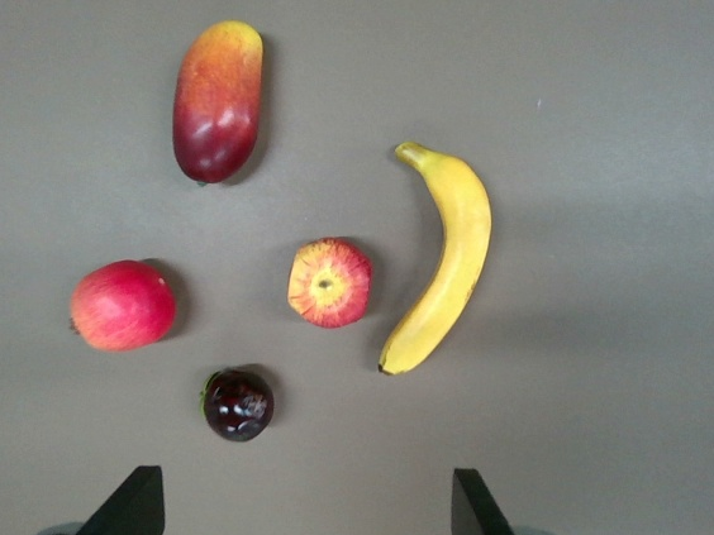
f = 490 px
For a person standing opposite the camera and facing it, which side of the dark plum is the yellow banana on from their point of view, left or right? Format: JSON
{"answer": "left"}
If you cropped rows off the top of the photo one at a time, which of the oblong red-yellow mango or the apple would disappear first? Format: JSON
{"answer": "the oblong red-yellow mango"}
Is the x-value of the apple larger than that of the plain red round fruit located at (123,305) in the image? Format: JSON
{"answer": "yes"}
If the camera image were accidentally flipped horizontally once, which side of the gripper would the oblong red-yellow mango be on, left or right? Format: JSON
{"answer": "right"}
If the yellow banana slid steadily rightward across the picture while the dark plum stayed put, would their side-to-side gap shrink at first? Format: JSON
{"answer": "no"}
Suppose someone rolled the plain red round fruit located at (123,305) directly at the apple. Would it head toward the left or right of the photo? Format: JSON
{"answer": "right"}
